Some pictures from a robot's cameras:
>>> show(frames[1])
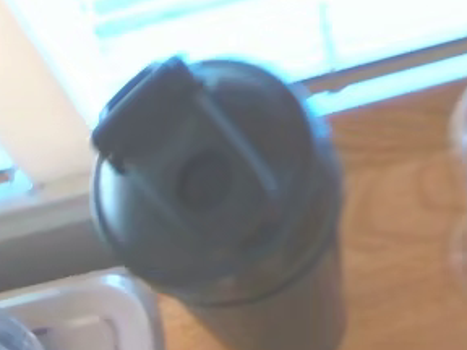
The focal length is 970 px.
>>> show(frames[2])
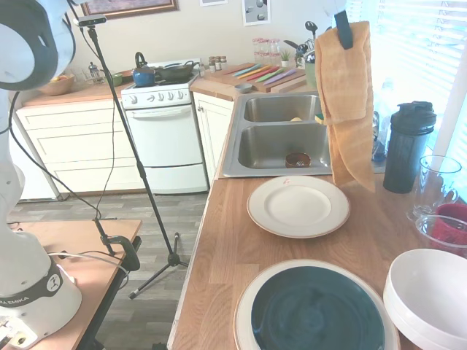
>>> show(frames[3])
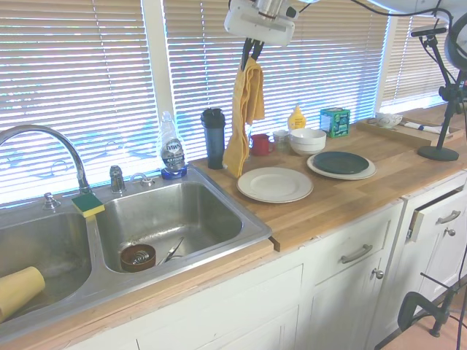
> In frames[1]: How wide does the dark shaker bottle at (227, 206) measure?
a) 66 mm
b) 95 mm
b) 95 mm
